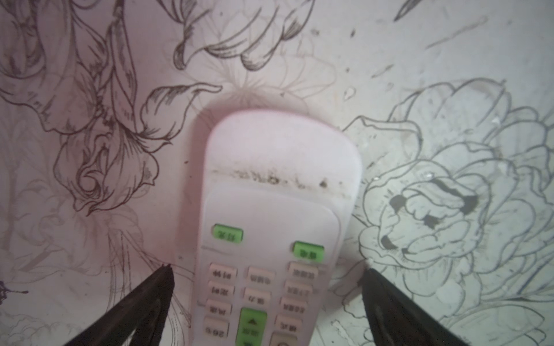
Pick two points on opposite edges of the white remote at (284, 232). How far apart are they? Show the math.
True span ≈ 5.5 cm
Opposite edges: (198, 225), (344, 237)
Apparent span = √((344 − 198)² + (237 − 225)²) = 146 px
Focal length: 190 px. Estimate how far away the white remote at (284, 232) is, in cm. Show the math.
Distance from the camera = focal length × true span / apparent span = 190 × 5.5 / 146 = 7.2 cm
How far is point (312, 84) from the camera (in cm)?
7.5
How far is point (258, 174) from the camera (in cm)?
6.8
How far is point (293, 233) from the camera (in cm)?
7.2
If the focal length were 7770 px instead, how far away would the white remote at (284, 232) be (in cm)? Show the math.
Distance from the camera = focal length × true span / apparent span = 7770 × 5.5 / 146 = 292.7 cm
